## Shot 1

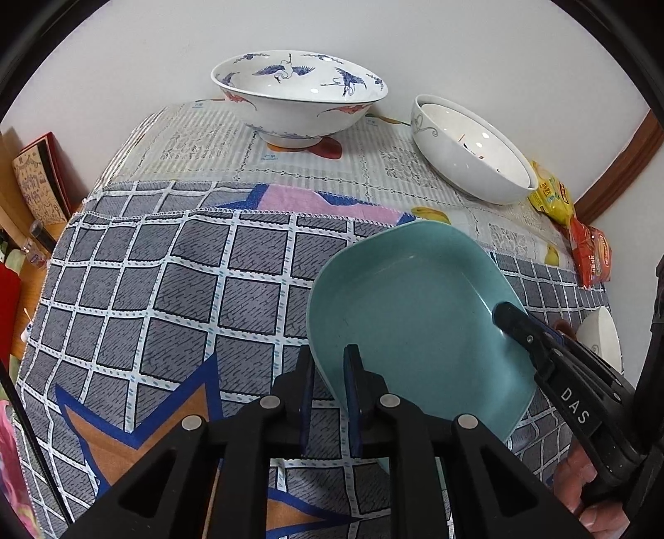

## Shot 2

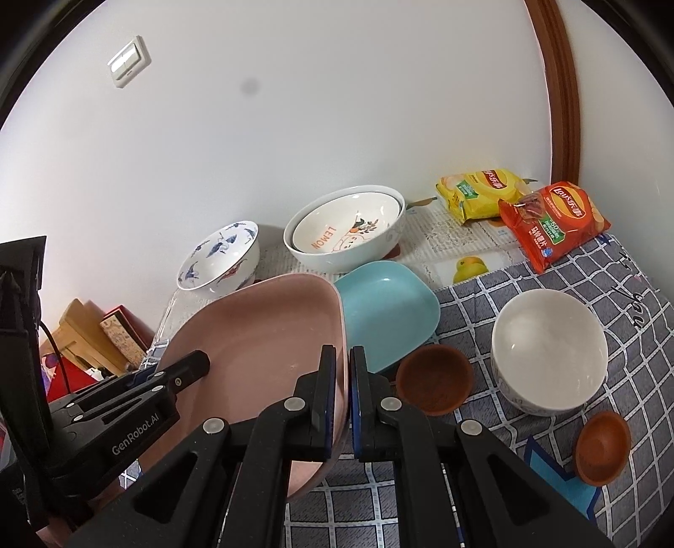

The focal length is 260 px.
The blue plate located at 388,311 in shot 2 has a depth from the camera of 316mm.
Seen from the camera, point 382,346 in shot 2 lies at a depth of 288mm.
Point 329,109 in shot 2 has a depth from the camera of 373mm.
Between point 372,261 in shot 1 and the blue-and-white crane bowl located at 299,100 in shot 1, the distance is 133mm.
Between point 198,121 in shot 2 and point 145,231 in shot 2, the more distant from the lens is point 145,231 in shot 2.
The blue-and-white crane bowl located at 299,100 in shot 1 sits 152mm from the camera.
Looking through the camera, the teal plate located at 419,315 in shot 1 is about 157mm away.
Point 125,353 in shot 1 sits 113mm from the camera.
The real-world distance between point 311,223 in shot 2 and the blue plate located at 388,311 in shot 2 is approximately 231mm.
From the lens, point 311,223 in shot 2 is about 457mm away.
